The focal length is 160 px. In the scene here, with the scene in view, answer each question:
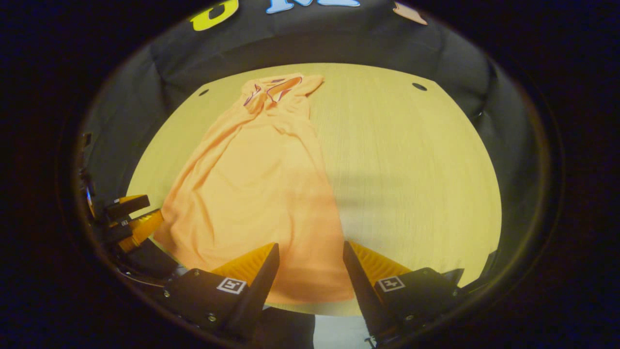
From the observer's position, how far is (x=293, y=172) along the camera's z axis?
0.206 m

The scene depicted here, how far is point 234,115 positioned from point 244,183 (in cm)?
18.8

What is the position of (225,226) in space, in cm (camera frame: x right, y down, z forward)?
(-11.4, 7.3, 17.8)

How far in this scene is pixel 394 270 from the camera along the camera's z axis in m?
0.080

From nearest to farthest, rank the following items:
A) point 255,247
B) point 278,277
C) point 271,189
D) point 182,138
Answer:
point 278,277
point 255,247
point 271,189
point 182,138

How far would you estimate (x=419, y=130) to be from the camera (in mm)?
233

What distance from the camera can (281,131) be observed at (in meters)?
0.246

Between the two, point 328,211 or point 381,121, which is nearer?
point 328,211

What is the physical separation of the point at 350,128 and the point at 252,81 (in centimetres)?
35.9

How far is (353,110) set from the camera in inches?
10.71

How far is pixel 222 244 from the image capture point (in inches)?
6.52

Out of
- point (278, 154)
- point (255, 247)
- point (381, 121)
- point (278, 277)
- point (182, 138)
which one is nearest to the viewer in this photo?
point (278, 277)

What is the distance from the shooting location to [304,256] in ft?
0.510

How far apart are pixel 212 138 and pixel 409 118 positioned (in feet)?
1.305

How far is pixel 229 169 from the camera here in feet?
0.726

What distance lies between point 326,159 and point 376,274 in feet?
0.579

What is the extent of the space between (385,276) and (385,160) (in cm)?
18.0

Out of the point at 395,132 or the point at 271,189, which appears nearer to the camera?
the point at 271,189

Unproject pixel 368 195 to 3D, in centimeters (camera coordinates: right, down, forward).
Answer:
(7.4, 2.5, 18.9)

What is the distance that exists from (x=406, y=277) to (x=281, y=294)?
14.2cm

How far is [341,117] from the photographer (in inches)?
10.38

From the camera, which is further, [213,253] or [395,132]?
[395,132]

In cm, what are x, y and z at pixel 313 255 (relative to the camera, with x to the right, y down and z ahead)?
(0.3, 9.8, 15.5)
